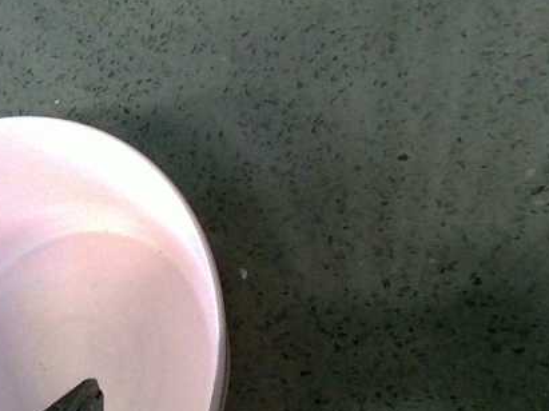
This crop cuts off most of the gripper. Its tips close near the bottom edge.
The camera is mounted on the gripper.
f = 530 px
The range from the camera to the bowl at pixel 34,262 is 165 mm.
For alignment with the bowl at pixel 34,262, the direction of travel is left.
